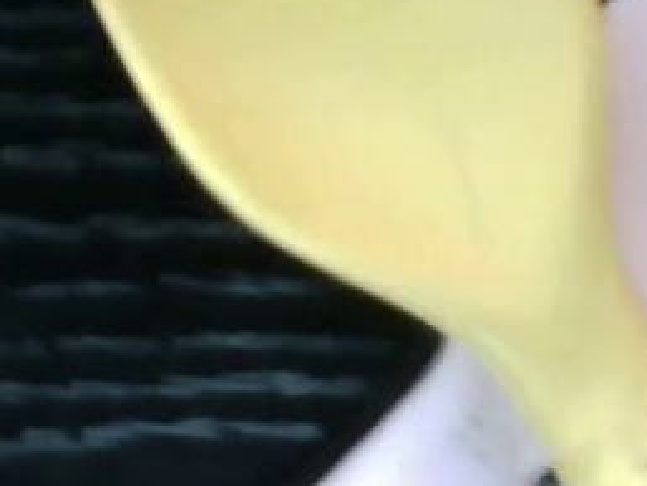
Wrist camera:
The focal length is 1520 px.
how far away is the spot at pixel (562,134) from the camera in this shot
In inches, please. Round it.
5 in

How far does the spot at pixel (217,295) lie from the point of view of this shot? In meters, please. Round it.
0.14 m

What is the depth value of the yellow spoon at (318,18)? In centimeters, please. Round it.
13 cm

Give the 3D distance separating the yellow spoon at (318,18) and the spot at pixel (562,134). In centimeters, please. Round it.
2 cm

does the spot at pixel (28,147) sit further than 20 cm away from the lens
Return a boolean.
false

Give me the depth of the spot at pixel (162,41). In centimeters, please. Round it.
13 cm

